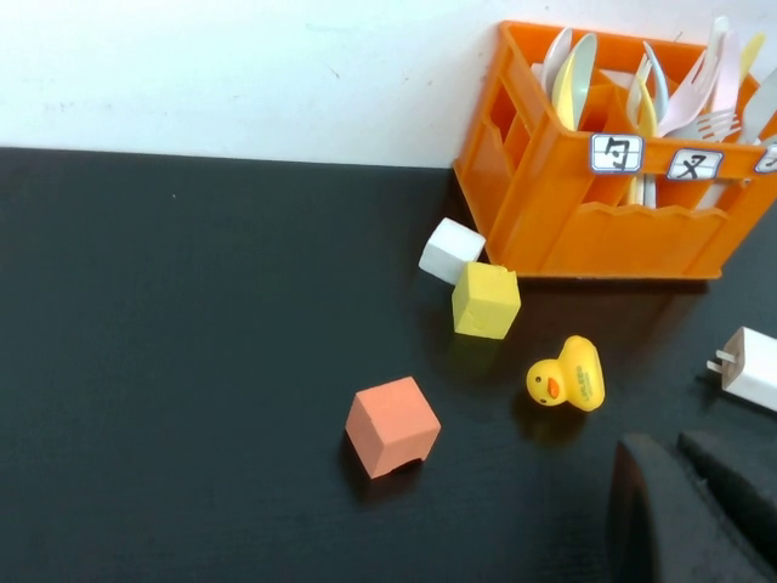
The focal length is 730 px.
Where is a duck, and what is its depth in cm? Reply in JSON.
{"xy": [571, 377], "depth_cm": 48.2}
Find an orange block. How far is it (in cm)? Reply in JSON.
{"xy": [392, 425], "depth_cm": 41.3}
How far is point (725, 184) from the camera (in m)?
0.553
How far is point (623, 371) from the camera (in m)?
0.543
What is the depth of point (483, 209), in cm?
61.1
